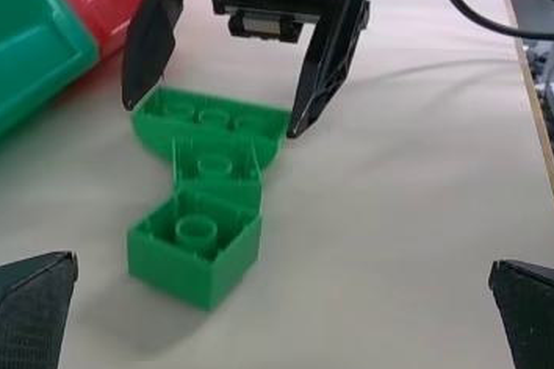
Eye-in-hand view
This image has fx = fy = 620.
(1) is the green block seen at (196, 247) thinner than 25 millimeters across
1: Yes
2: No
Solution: 2
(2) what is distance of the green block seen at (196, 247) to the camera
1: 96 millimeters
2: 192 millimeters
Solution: 2
